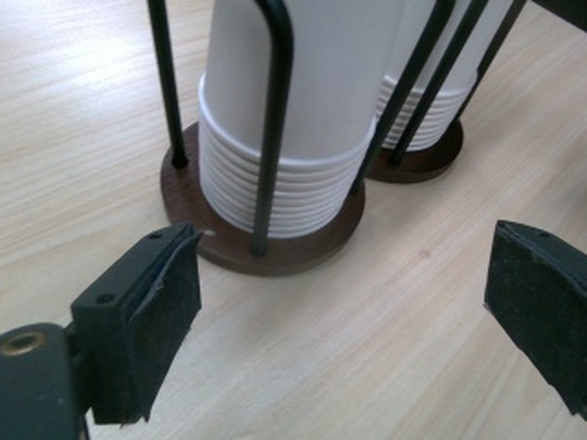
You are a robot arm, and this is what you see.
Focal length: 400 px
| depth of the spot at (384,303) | 0.193 m |
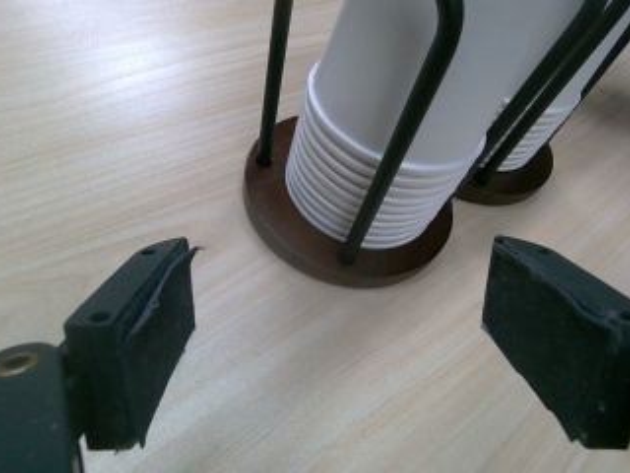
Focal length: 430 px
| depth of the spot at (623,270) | 0.243 m |
